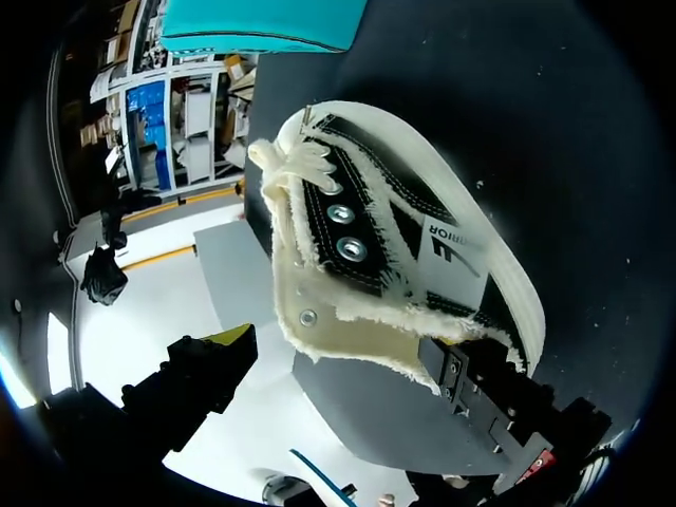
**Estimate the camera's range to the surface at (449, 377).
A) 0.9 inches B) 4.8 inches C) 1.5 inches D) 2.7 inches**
D

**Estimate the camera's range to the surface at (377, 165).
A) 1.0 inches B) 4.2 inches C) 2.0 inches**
B

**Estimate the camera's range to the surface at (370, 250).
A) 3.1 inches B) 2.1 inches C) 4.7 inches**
A

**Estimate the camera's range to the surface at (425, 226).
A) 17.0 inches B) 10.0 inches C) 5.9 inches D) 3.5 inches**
D

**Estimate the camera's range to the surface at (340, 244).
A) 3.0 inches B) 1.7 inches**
A

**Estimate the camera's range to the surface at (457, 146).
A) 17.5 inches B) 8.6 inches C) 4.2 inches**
C

